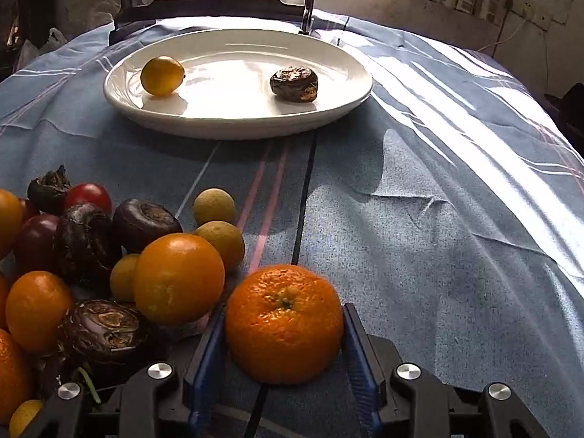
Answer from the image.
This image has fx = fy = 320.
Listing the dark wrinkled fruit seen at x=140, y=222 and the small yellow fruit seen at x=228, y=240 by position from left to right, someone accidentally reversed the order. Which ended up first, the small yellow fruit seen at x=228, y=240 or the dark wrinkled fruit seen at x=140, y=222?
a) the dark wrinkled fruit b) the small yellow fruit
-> b)
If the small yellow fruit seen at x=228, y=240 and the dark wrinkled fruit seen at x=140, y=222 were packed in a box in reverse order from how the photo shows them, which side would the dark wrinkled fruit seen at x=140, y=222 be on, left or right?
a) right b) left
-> a)
